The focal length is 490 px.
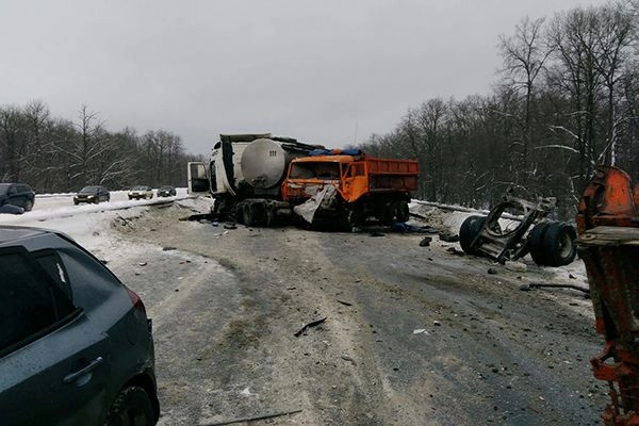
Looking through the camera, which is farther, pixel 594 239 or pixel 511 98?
pixel 511 98

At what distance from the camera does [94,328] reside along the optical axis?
2.48 meters

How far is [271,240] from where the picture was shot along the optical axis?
1345 cm

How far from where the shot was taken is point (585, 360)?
4.78 m

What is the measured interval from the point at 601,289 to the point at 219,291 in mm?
5846

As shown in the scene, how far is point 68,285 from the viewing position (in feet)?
8.30

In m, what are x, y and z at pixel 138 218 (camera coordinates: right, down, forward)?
(-6.23, 0.20, 16.78)

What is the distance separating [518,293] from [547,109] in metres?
38.3

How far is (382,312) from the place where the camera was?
21.0 ft

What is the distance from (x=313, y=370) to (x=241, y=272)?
4.67 meters

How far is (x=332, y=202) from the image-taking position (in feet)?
50.2

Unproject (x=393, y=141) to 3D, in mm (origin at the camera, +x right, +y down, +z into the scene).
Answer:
(11730, -11392, 77062)

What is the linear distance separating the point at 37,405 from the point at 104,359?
0.52 metres

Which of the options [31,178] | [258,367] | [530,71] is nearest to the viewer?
[258,367]

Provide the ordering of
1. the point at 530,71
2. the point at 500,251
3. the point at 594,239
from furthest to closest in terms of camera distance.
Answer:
the point at 530,71 > the point at 500,251 > the point at 594,239

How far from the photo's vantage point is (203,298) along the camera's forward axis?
278 inches

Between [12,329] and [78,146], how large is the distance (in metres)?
73.9

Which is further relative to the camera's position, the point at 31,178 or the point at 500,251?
the point at 31,178

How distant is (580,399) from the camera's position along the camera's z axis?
3.93 meters

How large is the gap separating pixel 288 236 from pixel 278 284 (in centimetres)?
620

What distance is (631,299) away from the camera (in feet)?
8.29

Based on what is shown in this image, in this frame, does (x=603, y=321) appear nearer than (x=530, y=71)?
Yes

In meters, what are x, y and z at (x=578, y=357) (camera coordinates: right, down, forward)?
(2.59, 1.44, 4.86)
